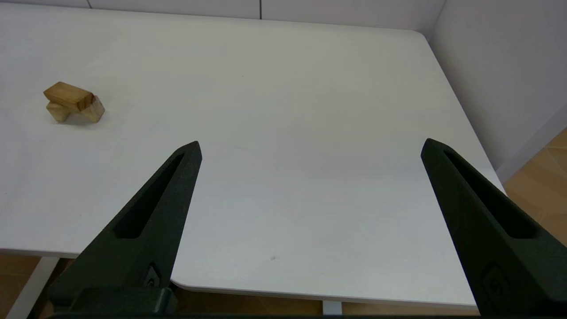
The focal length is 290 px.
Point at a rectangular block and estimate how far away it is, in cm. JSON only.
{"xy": [64, 94], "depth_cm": 39.8}
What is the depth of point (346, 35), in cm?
66.4
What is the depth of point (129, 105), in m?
0.462
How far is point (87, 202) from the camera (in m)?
0.337
